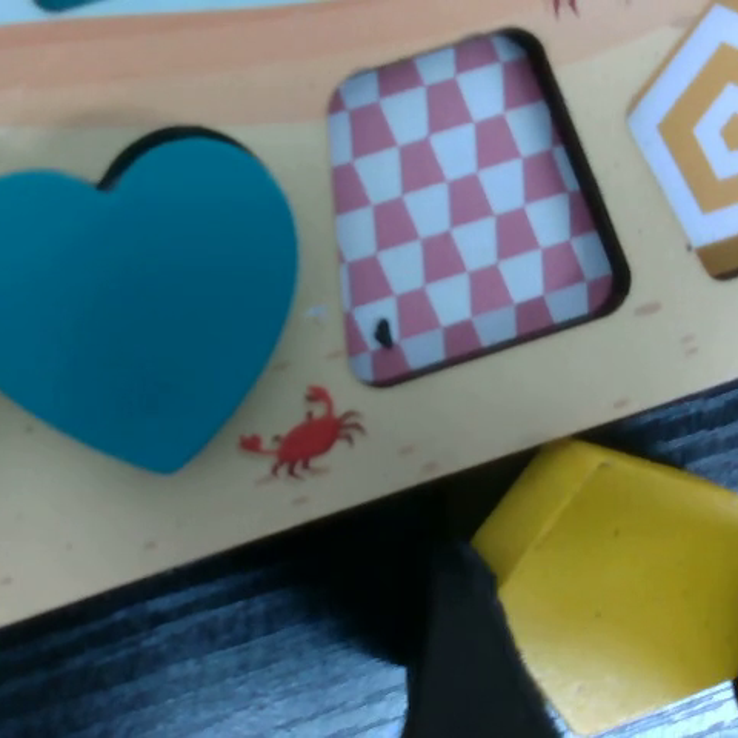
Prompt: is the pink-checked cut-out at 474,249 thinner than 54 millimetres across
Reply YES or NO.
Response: YES.

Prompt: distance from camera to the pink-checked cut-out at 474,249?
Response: Approximately 10.8 centimetres.

